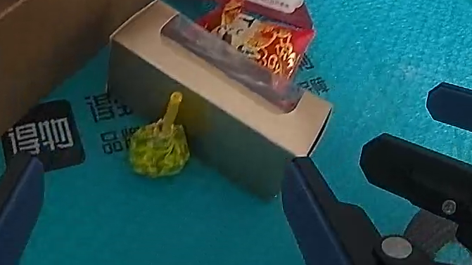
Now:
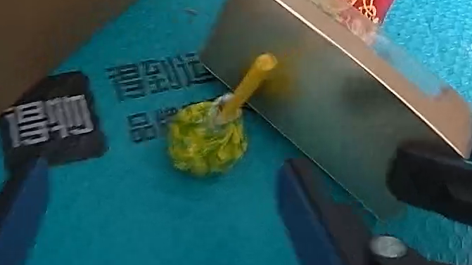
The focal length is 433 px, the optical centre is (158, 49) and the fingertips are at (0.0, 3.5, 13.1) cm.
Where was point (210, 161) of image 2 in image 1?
[159, 167]
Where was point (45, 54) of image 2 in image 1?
[37, 88]
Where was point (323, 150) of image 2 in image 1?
[250, 158]
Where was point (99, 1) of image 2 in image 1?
[79, 48]
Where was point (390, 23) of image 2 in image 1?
[328, 52]
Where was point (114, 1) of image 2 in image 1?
[90, 47]
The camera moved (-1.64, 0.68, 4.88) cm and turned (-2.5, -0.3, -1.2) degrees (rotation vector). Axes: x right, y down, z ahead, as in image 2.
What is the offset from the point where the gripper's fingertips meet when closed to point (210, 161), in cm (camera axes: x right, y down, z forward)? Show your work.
Same point in image 1: (159, 167)
Lens distortion: small
With the camera's turn undone = (159, 167) rotated by (2.5, 0.3, 1.2) degrees = (159, 147)
Parallax in x = 159 − 210 = -51 px
Pixels from centre = 159 − 158 = 1 px
Depth = (focal length × move right − pixels from centre × move ahead) ÷ parallax = (433 × (-1.64) − 1 × 4.88) ÷ (-51) = (-710.12 − 4.88) ÷ (-51) = -715 ÷ (-51) = 14.0 cm
Right of the camera ≈ 1.7 cm
Down from the camera ≈ 3.8 cm
From the fingertips = (right, down, depth) − fingertips = (1.7, 3.8, 14.0) − (0.0, 3.5, 13.1) = (1.7, 0.3, 0.9) cm
If I closed now, would that point be between the fingertips? maybe
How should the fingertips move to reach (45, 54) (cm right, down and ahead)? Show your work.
Same point in image 1: (37, 88)
Lens distortion: too large to triangulate
Depth ≈ 15.3 cm
Right of the camera = (x − centre x) × depth ÷ focal length = (45 − 158) × 15.3 ÷ 433 = -4.0 cm
Down from the camera = (y − centre y) × depth ÷ focal length = (54 − 49) × 15.3 ÷ 433 = 0.2 cm
From the fingertips = (right, down, depth) − fingertips = (-4.0, 0.2, 15.3) − (0.0, 3.5, 13.1) = (-4.0, -3.3, 2.2) cm
If I closed now, would that point be between the fingertips? no
